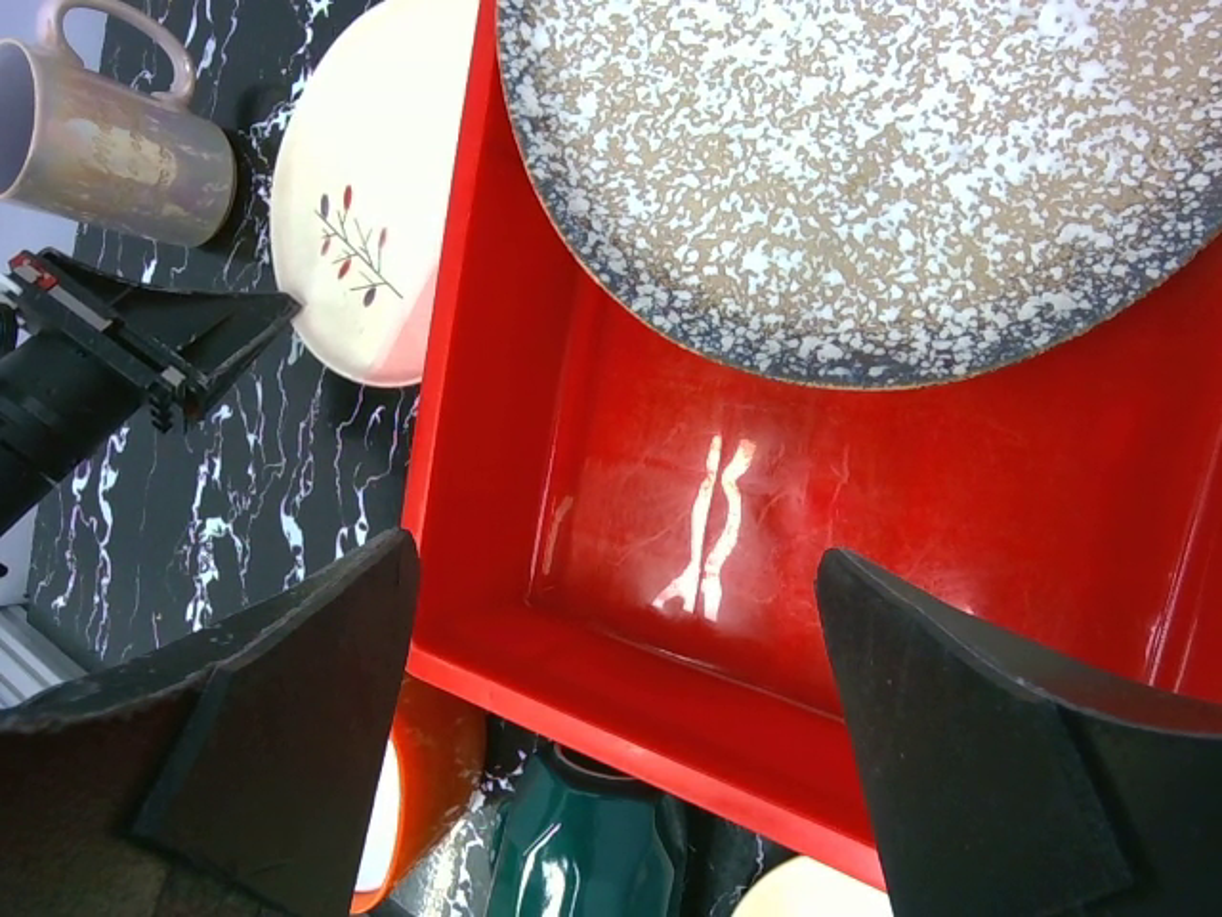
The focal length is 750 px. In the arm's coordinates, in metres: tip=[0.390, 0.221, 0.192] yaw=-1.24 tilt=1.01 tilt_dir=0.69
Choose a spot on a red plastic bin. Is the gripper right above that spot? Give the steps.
Red plastic bin: pixel (625, 501)
Where the gripper would land: (827, 532)
Error right in the picture ≈ -0.093 m
Error up in the picture ≈ 0.014 m
Picture right, in the arm's axes = (cos(yaw), sin(yaw)) = (cos(-1.24), sin(-1.24)) = (0.325, -0.946)
Picture up, in the arm's axes = (-sin(yaw), cos(yaw)) = (0.946, 0.325)
Move = error right × picture right + error up × picture up = -0.093 × (0.325, -0.946) + 0.014 × (0.946, 0.325) = (-0.017, 0.093) m
Goal = tip + move = (0.390, 0.221) + (-0.017, 0.093) = (0.373, 0.314) m
Distance to move = √((-0.017)² + 0.093²) = 0.095 m
Lined up (within 0.02 m)? 0.095 ≥ 0.02, so no
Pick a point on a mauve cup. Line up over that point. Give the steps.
Mauve cup: pixel (96, 151)
Where the gripper would land: (827, 532)
Error right in the picture ≈ -0.378 m
Error up in the picture ≈ 0.213 m
Picture right, in the arm's axes = (cos(yaw), sin(yaw)) = (cos(-1.24), sin(-1.24)) = (0.325, -0.946)
Picture up, in the arm's axes = (-sin(yaw), cos(yaw)) = (0.946, 0.325)
Move = error right × picture right + error up × picture up = -0.378 × (0.325, -0.946) + 0.213 × (0.946, 0.325) = (0.079, 0.427) m
Goal = tip + move = (0.390, 0.221) + (0.079, 0.427) = (0.469, 0.648) m
Distance to move = √(0.079² + 0.427²) = 0.434 m
Already lined up (within 0.02 m)? 0.434 ≥ 0.02, so no
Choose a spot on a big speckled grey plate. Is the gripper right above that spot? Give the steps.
Big speckled grey plate: pixel (850, 191)
Where the gripper would land: (827, 532)
Error right in the picture ≈ 0.021 m
Error up in the picture ≈ 0.122 m
Picture right, in the arm's axes = (cos(yaw), sin(yaw)) = (cos(-1.24), sin(-1.24)) = (0.325, -0.946)
Picture up, in the arm's axes = (-sin(yaw), cos(yaw)) = (0.946, 0.325)
Move = error right × picture right + error up × picture up = 0.021 × (0.325, -0.946) + 0.122 × (0.946, 0.325) = (0.122, 0.020) m
Goal = tip + move = (0.390, 0.221) + (0.122, 0.020) = (0.512, 0.241) m
Distance to move = √(0.122² + 0.020²) = 0.124 m
Lined up (within 0.02 m)? 0.124 ≥ 0.02, so no
